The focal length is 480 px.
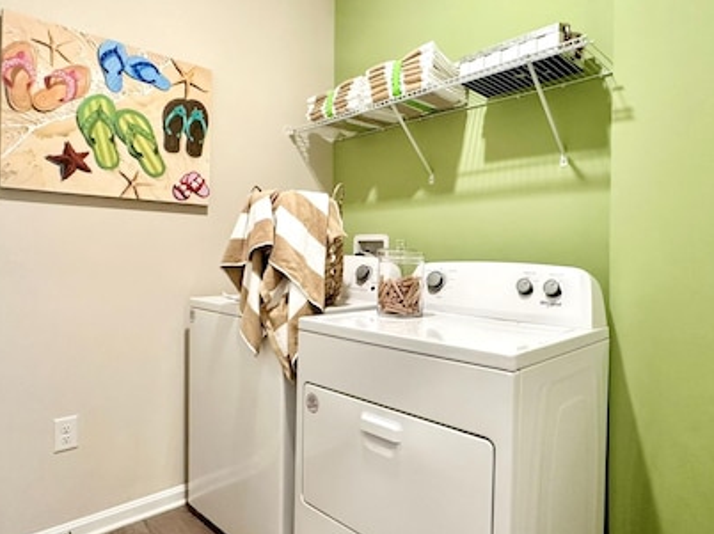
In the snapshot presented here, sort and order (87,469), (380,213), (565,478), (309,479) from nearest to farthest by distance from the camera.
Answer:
(565,478) → (309,479) → (87,469) → (380,213)

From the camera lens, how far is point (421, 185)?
213 centimetres

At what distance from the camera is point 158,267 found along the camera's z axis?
76.2 inches

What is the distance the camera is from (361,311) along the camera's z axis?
1.59 metres

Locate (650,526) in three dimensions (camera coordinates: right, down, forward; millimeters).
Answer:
(805, 715, 1277)

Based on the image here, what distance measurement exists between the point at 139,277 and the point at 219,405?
0.59 meters

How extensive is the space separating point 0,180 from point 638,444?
81.5 inches

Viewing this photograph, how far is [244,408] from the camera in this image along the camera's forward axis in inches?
63.7

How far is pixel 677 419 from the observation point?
1238 mm

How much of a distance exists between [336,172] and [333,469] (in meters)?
1.68

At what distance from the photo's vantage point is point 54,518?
5.45ft

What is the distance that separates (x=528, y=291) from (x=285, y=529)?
3.42 feet

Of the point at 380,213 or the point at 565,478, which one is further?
the point at 380,213

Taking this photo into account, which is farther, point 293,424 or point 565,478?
point 293,424

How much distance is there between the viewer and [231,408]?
1.68 metres

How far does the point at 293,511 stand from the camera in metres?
1.47

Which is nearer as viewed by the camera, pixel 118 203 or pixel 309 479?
pixel 309 479

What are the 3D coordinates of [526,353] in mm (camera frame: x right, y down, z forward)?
(333, 175, 939)

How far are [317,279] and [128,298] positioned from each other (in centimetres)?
83

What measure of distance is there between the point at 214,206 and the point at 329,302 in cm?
80

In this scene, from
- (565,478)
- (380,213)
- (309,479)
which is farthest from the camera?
(380,213)

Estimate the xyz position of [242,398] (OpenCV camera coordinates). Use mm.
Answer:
(-392, 455, 1628)

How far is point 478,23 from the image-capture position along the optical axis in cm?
193
